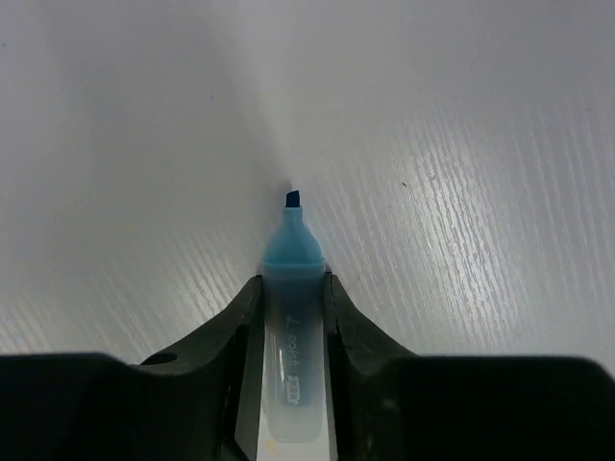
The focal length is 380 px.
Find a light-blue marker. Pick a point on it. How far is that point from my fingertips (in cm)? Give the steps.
Where the fingertips would meet: pixel (296, 282), depth ≈ 14.9 cm
Light-blue marker: pixel (293, 261), depth ≈ 13.6 cm
Ahead = object depth - fingertip depth = 13.6 - 14.9 = -1.3 cm
Right of the fingertips ≈ 0.0 cm
Down from the fingertips ≈ -0.9 cm
Total distance = √(ahead² + right² + down²) = √((-1.3)² + 0.0² + (-0.9)²) = 1.6 cm
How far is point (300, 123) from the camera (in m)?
0.14
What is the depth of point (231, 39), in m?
0.13
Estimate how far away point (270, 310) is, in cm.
13.7
